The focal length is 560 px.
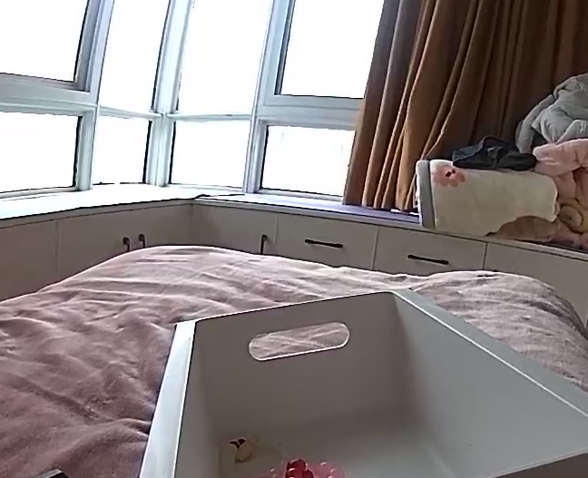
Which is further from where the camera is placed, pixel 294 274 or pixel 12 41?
pixel 12 41

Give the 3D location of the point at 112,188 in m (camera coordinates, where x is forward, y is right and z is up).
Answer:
(2.375, -0.801, 0.253)

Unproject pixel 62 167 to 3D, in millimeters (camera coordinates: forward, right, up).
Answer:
(2283, -1010, 356)

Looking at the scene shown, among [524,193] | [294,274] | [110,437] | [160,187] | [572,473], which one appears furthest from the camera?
[160,187]

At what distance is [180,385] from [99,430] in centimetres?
17.4

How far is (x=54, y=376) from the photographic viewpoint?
49.3cm

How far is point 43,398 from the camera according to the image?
45.0 cm

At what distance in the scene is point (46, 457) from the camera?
0.356m

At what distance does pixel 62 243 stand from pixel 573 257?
1.513m

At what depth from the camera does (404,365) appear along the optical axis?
1.363ft

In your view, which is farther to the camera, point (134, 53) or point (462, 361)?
point (134, 53)

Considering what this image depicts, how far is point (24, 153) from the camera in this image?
2.061m

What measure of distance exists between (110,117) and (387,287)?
82.20 inches

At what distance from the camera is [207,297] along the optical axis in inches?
30.12

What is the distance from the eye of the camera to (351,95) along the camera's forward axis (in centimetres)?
247.0

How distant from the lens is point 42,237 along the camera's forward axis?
1.379m

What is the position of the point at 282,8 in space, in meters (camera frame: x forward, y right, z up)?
(2.534, -0.099, 1.116)

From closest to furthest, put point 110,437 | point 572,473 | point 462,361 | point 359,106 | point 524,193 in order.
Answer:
point 572,473 < point 462,361 < point 110,437 < point 524,193 < point 359,106

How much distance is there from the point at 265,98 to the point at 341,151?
0.450 meters

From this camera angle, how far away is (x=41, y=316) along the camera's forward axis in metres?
0.664

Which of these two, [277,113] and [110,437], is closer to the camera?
[110,437]

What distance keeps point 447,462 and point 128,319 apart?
17.81 inches

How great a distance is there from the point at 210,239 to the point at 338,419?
1662mm
